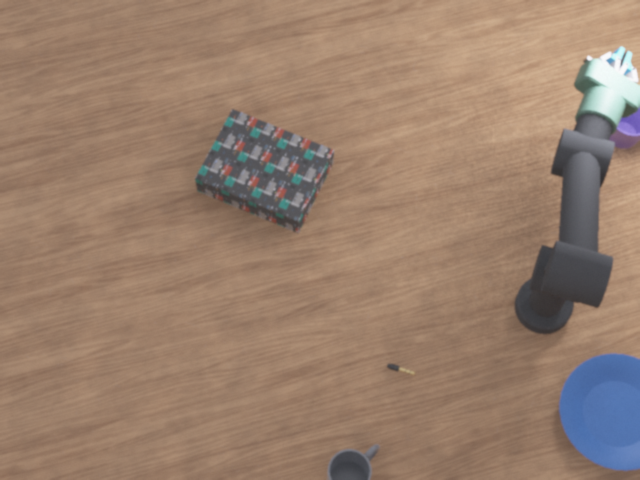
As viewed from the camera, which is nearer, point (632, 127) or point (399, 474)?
point (399, 474)

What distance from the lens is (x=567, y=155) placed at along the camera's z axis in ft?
6.76

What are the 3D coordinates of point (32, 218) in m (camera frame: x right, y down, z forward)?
(-0.541, -0.040, 2.368)

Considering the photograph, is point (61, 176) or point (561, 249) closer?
point (561, 249)

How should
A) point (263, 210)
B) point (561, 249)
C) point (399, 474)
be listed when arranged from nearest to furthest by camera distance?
point (561, 249), point (399, 474), point (263, 210)

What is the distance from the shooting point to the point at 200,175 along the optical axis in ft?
7.68

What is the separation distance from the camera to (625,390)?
2.25 meters

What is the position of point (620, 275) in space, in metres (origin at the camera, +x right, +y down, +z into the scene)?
(0.558, 0.066, 2.335)

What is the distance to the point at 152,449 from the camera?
2.20 meters

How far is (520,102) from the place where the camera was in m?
2.47

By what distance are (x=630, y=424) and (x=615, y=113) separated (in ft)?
1.82

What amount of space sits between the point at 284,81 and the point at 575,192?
734 mm

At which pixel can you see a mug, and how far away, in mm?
[352,464], 2192 mm

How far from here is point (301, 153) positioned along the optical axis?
235.9 centimetres

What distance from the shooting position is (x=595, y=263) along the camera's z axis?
182.6cm

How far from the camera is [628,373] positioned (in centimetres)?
225.2

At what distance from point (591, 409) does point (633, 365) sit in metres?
0.11

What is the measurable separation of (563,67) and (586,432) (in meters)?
0.74
